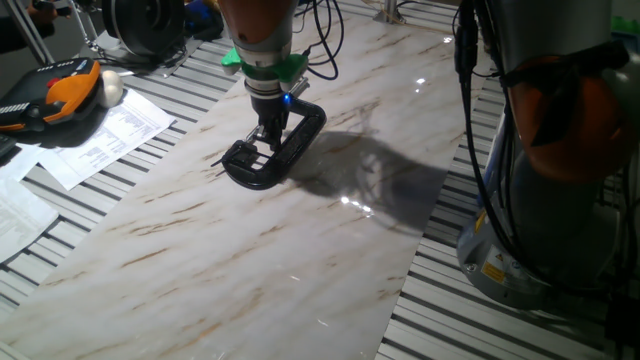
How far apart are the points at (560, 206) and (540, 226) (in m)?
0.039
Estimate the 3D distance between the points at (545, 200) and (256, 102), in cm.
52.3
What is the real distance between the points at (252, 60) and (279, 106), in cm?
12.0
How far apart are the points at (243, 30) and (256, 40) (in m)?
0.026
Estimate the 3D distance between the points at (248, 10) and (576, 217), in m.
0.564
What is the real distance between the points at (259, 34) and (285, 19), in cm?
4.9
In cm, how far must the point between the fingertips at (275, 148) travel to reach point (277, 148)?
2.0
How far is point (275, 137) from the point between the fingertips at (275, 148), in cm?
5.4
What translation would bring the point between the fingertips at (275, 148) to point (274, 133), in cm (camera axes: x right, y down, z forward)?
0.4, -2.6, -6.4
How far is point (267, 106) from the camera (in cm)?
87.2
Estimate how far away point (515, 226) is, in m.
0.680
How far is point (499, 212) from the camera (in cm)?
70.1
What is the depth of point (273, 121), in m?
0.918
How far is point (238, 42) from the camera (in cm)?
76.5
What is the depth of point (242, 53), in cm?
78.2
